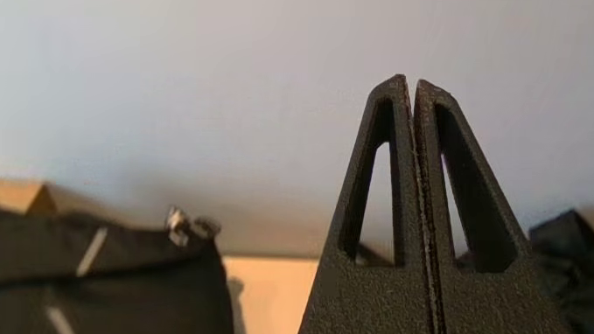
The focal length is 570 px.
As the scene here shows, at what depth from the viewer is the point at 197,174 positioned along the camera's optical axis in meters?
0.823

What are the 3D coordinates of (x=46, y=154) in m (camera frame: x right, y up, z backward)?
(-0.340, 0.020, -0.826)

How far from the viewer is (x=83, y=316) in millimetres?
602

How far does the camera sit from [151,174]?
833 mm

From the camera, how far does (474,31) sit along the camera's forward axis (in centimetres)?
60.9

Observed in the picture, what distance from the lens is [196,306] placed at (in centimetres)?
68.7

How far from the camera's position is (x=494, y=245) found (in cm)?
9.6

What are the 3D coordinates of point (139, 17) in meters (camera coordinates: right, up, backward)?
(-0.175, 0.169, -0.650)

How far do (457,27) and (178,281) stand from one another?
0.437 m

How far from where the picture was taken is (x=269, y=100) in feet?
2.340

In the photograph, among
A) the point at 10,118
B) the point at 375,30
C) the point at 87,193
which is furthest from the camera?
the point at 87,193

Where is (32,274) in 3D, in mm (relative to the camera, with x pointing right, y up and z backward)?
(-265, -107, -623)

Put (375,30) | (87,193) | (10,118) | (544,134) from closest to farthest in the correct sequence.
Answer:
1. (375,30)
2. (544,134)
3. (10,118)
4. (87,193)

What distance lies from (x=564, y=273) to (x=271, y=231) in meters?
0.425

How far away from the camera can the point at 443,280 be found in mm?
85

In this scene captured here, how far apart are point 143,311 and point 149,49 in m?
0.294

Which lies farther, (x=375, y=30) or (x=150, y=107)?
(x=150, y=107)

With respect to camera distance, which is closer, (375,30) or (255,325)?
(375,30)

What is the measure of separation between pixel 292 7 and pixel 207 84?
0.155 m

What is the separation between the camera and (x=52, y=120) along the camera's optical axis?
0.779m

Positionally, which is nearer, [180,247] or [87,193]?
[180,247]

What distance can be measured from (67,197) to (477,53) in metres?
0.623
